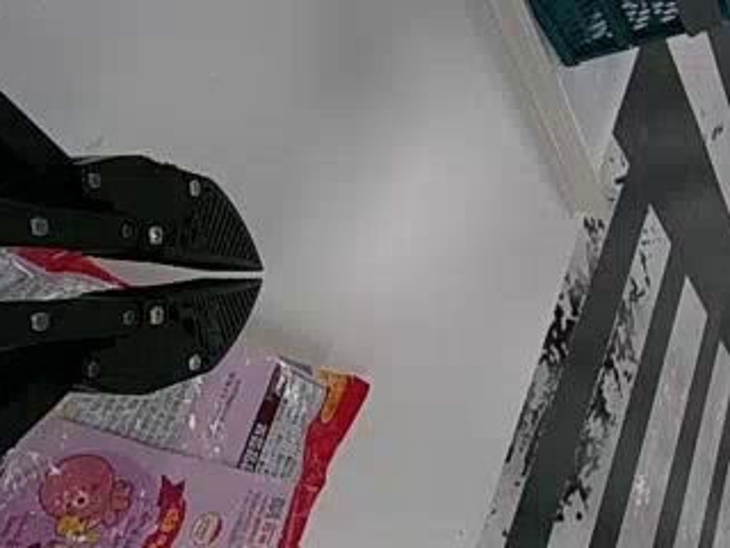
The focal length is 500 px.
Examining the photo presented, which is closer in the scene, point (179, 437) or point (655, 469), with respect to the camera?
point (179, 437)

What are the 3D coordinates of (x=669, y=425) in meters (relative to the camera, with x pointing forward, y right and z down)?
(2.822, 1.834, 0.917)

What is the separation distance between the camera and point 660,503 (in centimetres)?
279.6

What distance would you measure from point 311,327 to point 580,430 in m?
2.14

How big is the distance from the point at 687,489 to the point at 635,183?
2.19 m

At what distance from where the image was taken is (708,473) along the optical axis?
3.39 meters

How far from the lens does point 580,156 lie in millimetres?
490

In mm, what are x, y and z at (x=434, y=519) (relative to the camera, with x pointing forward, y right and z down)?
(426, 61, 213)

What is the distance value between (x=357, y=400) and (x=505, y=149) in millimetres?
280

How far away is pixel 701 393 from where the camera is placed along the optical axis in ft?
10.49

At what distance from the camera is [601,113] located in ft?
1.86

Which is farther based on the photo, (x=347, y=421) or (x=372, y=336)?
(x=372, y=336)

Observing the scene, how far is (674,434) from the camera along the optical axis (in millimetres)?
2889

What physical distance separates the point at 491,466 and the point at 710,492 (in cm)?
410.3

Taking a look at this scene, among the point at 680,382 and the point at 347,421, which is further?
the point at 680,382

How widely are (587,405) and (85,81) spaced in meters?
2.32

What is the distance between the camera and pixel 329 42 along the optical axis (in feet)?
1.11

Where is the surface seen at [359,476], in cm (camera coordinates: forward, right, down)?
(37.2, -0.4, 15.1)

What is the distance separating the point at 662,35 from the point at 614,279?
6.675 feet

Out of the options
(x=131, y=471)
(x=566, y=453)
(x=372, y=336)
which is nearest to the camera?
(x=131, y=471)

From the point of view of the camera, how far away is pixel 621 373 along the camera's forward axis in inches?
92.66

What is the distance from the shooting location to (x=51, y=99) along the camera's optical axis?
24.6 centimetres

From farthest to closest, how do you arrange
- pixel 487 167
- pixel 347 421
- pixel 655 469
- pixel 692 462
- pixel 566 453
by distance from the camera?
pixel 692 462 > pixel 655 469 > pixel 566 453 > pixel 487 167 > pixel 347 421
